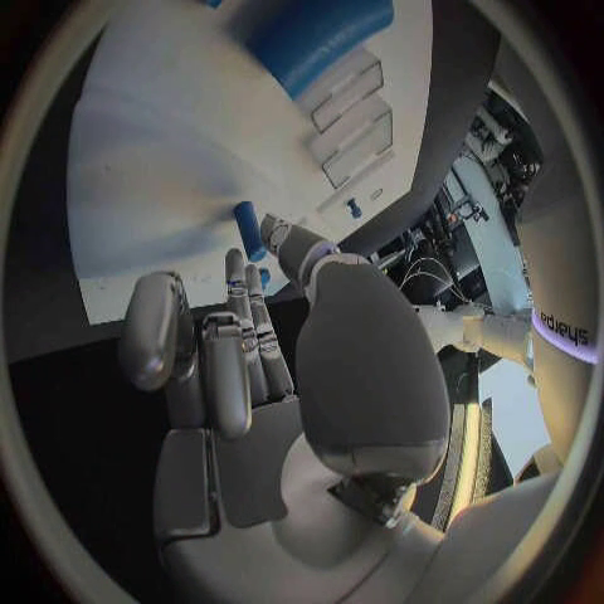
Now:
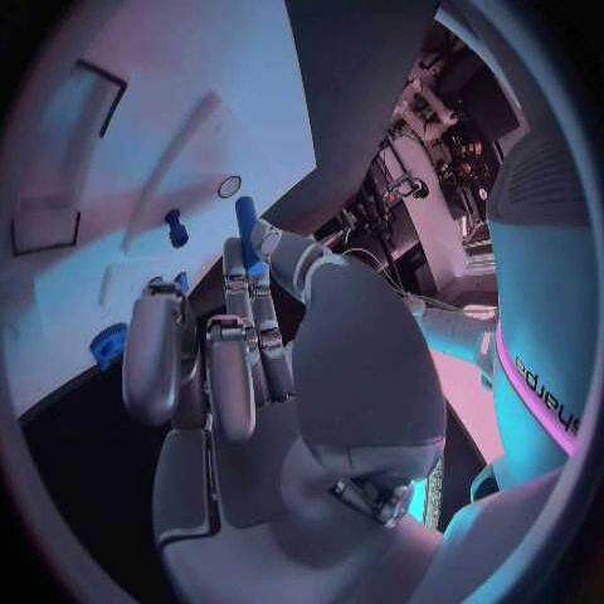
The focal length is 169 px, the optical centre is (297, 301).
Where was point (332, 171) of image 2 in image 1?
[416, 193]
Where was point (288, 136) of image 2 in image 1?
[405, 171]
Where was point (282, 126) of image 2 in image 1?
[405, 166]
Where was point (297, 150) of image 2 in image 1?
[405, 179]
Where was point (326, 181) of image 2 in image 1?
[411, 200]
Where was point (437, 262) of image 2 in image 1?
[496, 291]
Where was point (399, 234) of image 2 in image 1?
[460, 257]
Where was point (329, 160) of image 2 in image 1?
[417, 185]
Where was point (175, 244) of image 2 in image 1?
[355, 215]
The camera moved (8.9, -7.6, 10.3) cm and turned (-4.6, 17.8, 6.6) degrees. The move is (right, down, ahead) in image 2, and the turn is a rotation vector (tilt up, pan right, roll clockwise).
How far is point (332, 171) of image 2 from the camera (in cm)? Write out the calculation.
In image 1: (416, 193)
Lens distortion: too large to triangulate
Depth ≈ 25.6 cm
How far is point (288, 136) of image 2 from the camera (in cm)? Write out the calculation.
In image 1: (405, 171)
Lens distortion: too large to triangulate
Depth ≈ 12.4 cm
